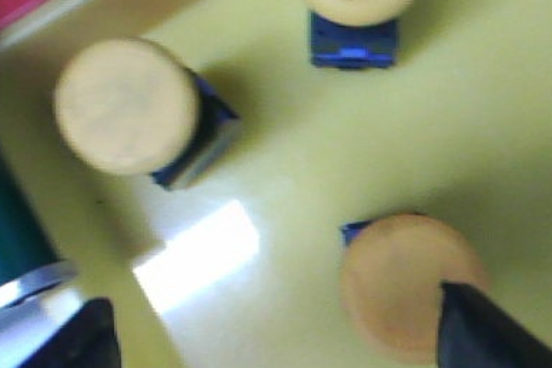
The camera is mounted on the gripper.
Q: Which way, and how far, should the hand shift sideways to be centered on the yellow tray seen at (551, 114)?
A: Just about 9.6 centimetres right.
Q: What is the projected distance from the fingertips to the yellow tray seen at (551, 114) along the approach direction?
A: 14.6 centimetres more.
